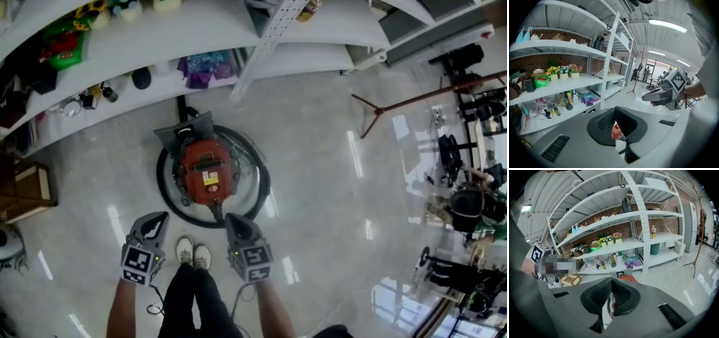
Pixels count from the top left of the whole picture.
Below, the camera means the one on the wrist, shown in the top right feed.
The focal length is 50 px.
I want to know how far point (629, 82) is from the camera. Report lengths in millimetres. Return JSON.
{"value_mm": 2849}
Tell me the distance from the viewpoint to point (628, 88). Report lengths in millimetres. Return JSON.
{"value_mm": 2370}
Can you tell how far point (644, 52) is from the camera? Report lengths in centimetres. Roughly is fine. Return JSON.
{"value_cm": 393}
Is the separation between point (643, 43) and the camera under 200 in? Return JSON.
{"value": true}
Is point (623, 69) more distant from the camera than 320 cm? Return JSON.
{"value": false}
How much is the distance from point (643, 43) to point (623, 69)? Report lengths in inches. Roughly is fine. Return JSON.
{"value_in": 97}
